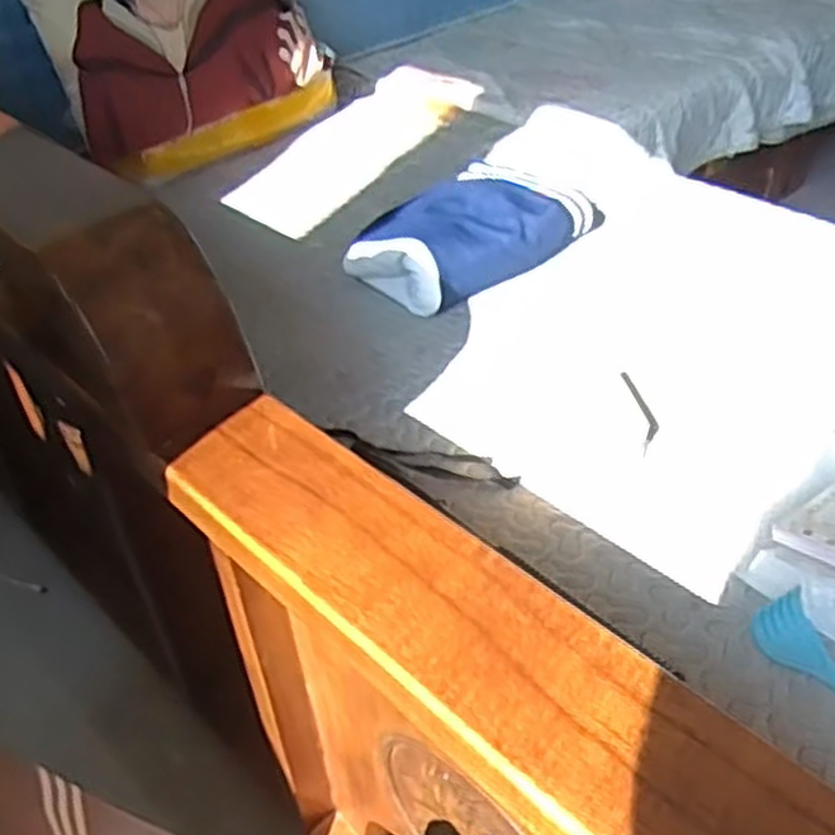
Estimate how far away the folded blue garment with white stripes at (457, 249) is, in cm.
106.9
